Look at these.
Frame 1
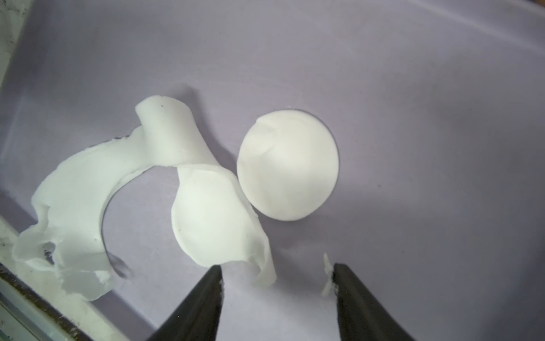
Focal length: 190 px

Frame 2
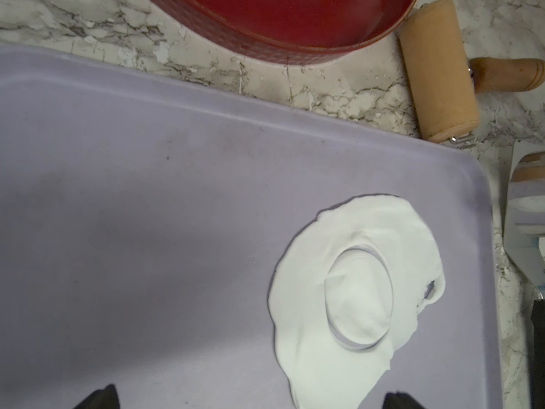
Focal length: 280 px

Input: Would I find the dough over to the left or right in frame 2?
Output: Right.
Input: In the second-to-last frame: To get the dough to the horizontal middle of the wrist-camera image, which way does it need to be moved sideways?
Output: Right.
